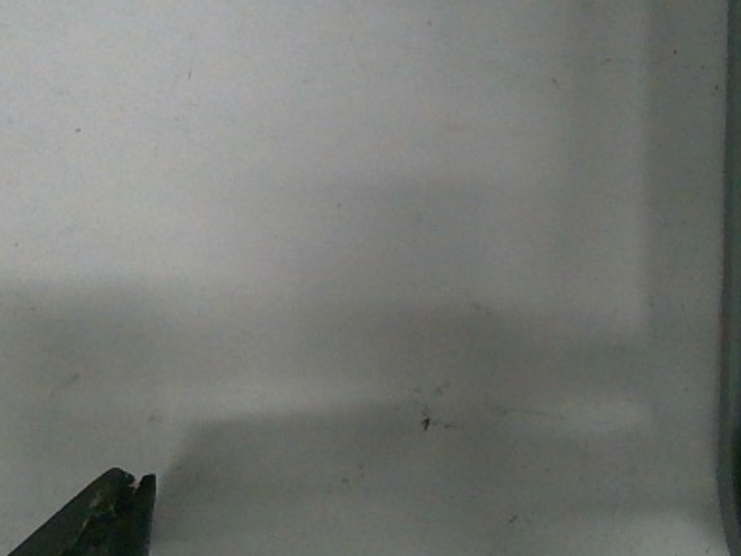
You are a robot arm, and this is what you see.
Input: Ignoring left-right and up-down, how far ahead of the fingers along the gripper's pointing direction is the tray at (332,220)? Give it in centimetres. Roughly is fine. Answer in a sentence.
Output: To be level with the tray at (332,220), the gripper must still advance 3 centimetres.
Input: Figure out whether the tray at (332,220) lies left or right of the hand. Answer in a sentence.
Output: In this image, the tray at (332,220) sits on the gripper's left.
